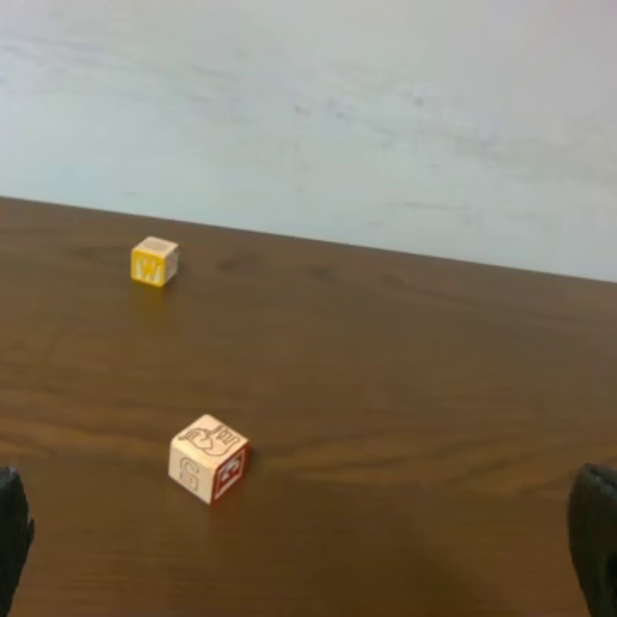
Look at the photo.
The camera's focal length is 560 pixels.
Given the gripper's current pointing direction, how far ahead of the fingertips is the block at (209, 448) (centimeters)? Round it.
16 centimeters
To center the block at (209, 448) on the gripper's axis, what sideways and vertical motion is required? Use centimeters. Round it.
Left: 4 centimeters and down: 12 centimeters
